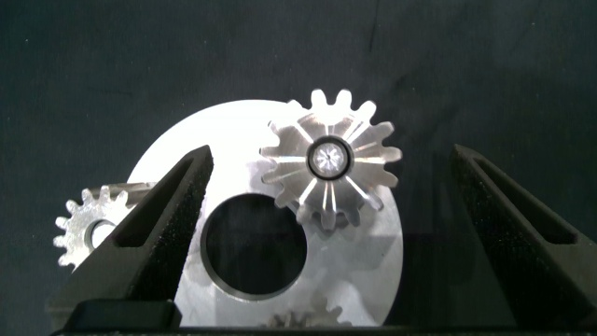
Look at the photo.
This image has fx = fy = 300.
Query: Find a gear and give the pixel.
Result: (328, 161)
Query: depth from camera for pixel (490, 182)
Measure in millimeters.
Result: 98 mm
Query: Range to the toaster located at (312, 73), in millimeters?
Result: no toaster in this image
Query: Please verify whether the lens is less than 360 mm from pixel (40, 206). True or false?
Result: true
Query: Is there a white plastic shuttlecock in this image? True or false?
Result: false
